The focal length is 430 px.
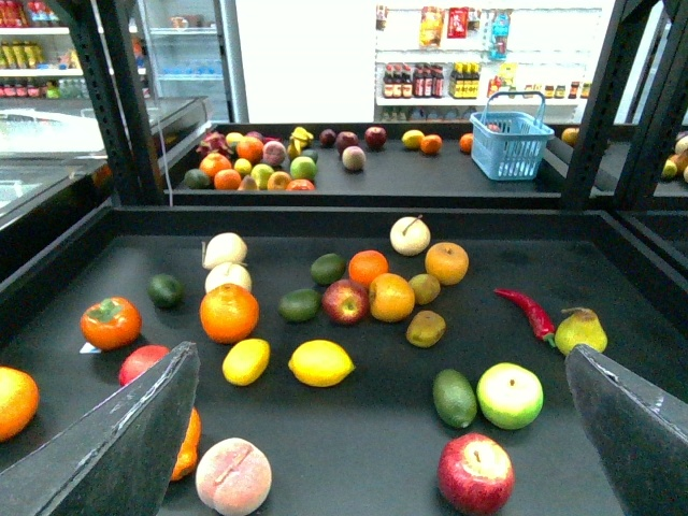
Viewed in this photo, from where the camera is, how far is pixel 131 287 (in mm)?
871

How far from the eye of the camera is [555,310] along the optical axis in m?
0.788

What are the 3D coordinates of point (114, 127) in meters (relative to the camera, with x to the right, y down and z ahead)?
(-0.504, -0.297, 0.932)

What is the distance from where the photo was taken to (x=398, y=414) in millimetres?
598

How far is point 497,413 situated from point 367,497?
0.196 metres

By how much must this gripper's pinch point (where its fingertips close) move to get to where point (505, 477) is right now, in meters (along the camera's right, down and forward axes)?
(0.168, 0.212, 0.361)

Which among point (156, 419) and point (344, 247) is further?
point (344, 247)

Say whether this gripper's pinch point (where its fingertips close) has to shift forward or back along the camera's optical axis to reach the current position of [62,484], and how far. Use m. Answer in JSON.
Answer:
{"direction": "back", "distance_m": 0.040}

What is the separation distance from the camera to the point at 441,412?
0.578m

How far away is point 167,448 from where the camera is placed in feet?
0.284

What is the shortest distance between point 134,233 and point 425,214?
71.3cm

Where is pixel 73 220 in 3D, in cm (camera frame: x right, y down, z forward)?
(-60.9, -9.4, 95.6)

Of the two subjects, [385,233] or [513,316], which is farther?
[385,233]

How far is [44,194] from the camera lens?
894 millimetres

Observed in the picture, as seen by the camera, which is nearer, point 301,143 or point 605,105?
point 605,105

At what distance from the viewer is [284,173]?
4.092ft

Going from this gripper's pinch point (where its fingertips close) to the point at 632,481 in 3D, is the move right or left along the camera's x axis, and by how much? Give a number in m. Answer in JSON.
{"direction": "right", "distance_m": 0.047}

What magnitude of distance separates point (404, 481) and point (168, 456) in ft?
1.607

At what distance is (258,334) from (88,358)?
278mm

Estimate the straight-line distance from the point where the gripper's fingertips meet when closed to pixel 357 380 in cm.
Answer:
57.7

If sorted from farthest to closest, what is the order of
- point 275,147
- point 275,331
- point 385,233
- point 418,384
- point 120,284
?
point 275,147
point 385,233
point 120,284
point 275,331
point 418,384

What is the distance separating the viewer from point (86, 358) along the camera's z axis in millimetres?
702

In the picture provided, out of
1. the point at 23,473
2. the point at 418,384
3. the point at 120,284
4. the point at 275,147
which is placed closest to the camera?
the point at 23,473

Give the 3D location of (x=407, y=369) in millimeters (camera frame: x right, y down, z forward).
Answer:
(100, 167, 671)

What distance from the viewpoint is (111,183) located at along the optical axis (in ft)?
3.516

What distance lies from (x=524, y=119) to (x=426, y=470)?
1.369 m

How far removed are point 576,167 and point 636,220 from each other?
181 millimetres
